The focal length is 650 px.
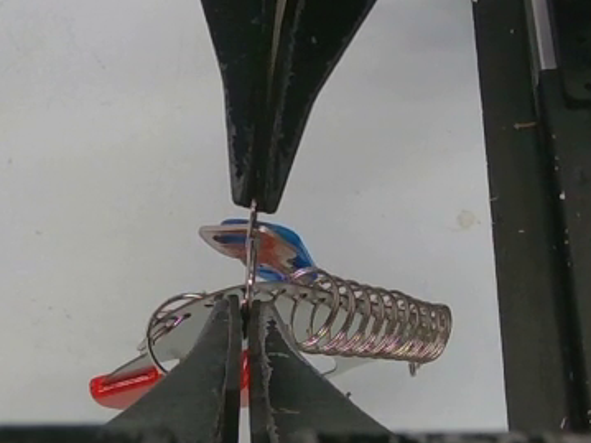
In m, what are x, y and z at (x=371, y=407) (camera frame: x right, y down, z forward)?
(0.044, 0.109, 0.378)

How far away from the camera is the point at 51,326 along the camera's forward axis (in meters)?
0.434

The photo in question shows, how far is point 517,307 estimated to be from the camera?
395 millimetres

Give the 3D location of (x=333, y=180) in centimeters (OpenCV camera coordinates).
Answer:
(2.6, -2.8, 45.0)

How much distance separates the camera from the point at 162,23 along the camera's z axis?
54.8 cm

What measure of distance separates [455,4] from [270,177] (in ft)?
1.352

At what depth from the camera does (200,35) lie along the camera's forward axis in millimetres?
534

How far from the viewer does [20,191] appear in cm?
49.2

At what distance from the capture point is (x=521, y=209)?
0.426 metres

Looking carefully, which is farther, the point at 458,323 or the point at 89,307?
the point at 89,307

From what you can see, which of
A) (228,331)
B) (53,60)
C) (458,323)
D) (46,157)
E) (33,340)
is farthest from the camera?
(53,60)

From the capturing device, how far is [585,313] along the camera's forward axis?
14.98 inches

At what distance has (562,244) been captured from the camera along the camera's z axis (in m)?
0.405

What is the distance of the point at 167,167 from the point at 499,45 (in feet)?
0.865

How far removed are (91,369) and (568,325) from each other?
29.9 cm

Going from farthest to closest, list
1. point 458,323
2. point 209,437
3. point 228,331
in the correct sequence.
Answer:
point 458,323 > point 228,331 > point 209,437

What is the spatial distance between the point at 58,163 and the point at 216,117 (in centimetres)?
13.1

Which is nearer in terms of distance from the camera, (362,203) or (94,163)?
(362,203)

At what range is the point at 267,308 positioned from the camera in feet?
0.457

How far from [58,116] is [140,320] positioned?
0.666 feet

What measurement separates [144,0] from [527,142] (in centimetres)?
34.4

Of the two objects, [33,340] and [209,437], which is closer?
[209,437]

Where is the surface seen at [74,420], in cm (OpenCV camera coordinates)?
(-14.2, 12.8, 40.0)
